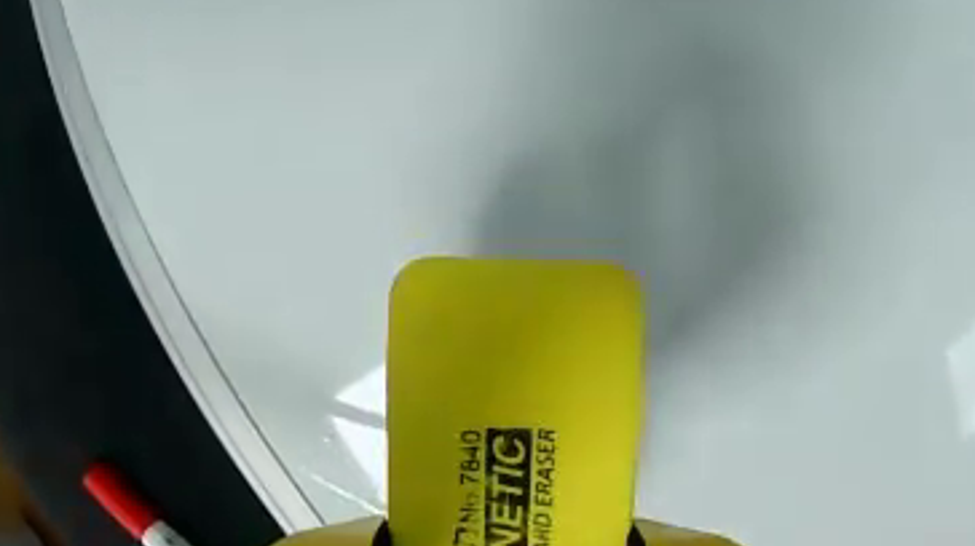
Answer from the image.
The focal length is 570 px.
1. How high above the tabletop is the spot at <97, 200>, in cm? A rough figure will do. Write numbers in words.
Zero centimetres
